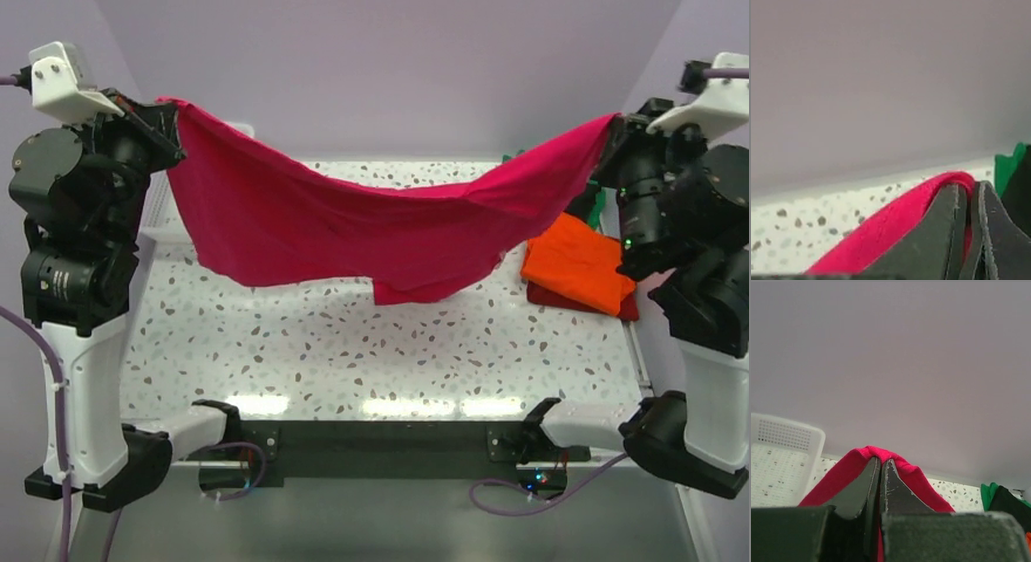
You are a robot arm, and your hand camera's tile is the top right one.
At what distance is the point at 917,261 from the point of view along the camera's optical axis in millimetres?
85

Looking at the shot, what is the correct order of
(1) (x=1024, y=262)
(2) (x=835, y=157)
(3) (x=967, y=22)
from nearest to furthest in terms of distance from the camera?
(1) (x=1024, y=262)
(3) (x=967, y=22)
(2) (x=835, y=157)

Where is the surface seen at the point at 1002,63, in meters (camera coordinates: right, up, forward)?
(0.174, 0.120, 0.771)

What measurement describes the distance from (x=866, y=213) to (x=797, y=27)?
33.4cm

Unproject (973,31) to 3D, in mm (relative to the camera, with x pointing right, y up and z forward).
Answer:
(120, 160, 729)

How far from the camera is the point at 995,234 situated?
0.10 metres

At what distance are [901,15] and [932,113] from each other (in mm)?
191

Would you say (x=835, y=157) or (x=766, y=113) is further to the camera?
(x=835, y=157)

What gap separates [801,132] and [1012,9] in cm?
39.2

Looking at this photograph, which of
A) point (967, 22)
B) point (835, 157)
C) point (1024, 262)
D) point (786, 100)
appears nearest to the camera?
point (1024, 262)

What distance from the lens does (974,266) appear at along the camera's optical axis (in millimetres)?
83

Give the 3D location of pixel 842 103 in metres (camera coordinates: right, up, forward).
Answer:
(-0.074, 0.059, 0.815)

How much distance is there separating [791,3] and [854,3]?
8.1 cm

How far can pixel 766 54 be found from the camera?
0.75m

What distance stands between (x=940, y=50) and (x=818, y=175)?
13.23 inches

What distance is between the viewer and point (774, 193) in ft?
3.12

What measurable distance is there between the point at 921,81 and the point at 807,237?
0.32m

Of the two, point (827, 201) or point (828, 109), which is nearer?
point (828, 109)

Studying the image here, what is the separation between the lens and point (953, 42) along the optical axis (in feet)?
2.44

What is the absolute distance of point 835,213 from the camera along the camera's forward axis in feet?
2.91

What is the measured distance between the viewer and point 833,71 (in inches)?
30.36

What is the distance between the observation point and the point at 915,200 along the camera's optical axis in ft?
0.47
